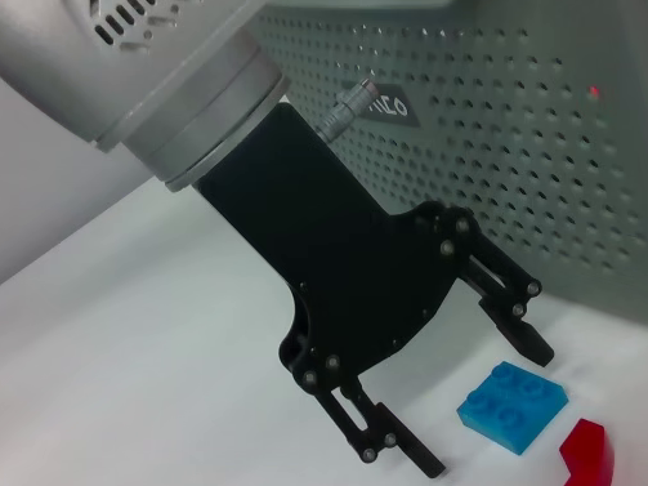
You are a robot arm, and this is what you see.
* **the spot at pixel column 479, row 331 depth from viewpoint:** 36 cm.
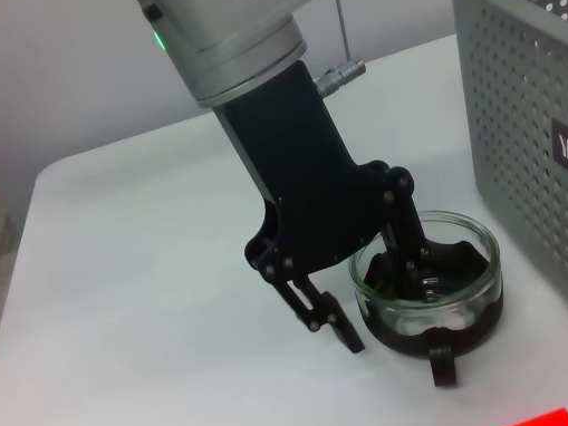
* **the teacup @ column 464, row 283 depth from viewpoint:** 35 cm.
